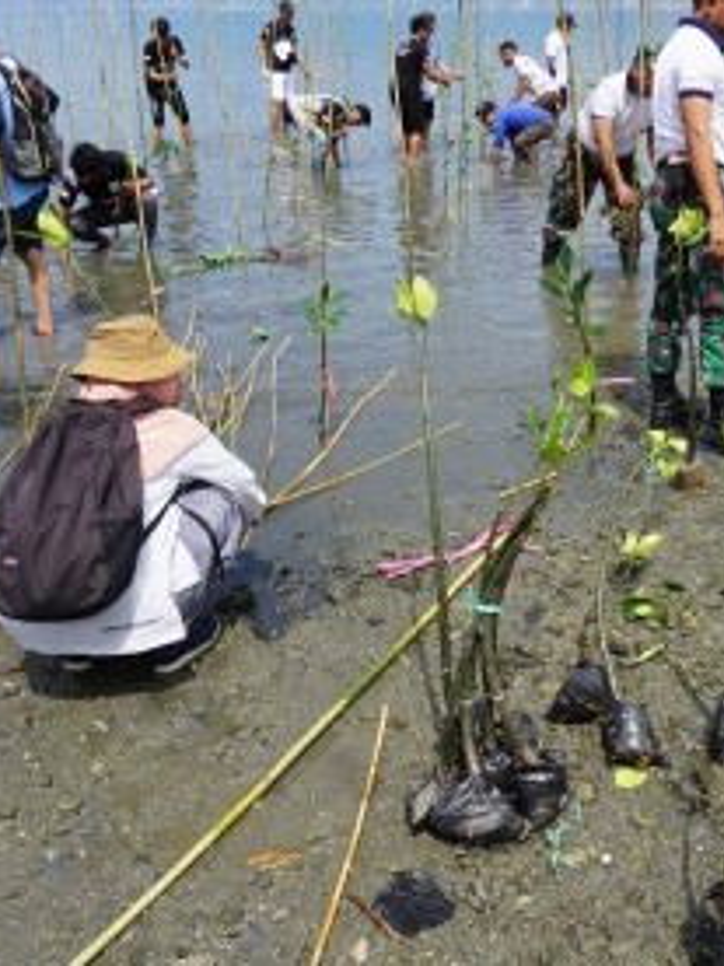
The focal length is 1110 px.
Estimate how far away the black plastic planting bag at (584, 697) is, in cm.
323.6
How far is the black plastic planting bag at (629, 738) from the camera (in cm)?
307.6
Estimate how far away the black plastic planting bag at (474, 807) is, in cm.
280.9
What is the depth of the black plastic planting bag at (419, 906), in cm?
266.8
